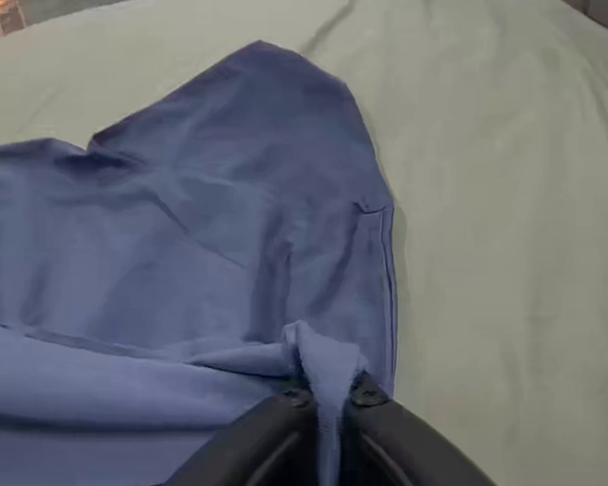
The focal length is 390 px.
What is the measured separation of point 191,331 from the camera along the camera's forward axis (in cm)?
17.4

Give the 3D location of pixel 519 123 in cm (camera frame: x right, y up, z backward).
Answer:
(18.2, 9.9, -28.0)

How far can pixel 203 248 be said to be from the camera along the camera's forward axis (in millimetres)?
202

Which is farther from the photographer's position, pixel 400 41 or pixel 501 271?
pixel 400 41

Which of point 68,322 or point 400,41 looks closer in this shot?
point 68,322

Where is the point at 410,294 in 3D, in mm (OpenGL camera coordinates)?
(53, -26, -187)

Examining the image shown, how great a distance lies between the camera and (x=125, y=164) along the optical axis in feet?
0.800

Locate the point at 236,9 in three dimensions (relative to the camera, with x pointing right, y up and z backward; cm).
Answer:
(-11.6, 37.3, -54.1)

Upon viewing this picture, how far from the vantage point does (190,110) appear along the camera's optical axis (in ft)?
0.862

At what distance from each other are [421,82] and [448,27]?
0.200 metres

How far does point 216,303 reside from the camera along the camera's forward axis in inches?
7.15

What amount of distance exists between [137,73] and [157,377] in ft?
1.248

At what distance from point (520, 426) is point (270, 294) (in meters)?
0.130

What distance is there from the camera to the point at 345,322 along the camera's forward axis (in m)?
0.176

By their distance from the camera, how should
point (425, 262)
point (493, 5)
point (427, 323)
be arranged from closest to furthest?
1. point (427, 323)
2. point (425, 262)
3. point (493, 5)

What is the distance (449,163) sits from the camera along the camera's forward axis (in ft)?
0.823

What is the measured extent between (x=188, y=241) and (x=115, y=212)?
0.060 metres

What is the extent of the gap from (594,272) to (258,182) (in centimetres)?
20.8

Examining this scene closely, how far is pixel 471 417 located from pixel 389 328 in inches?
2.17

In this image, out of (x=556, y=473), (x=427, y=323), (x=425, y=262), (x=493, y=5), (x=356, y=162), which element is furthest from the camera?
(x=493, y=5)

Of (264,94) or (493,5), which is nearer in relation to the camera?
(264,94)

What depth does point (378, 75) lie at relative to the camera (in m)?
0.344

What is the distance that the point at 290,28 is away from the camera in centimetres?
45.3
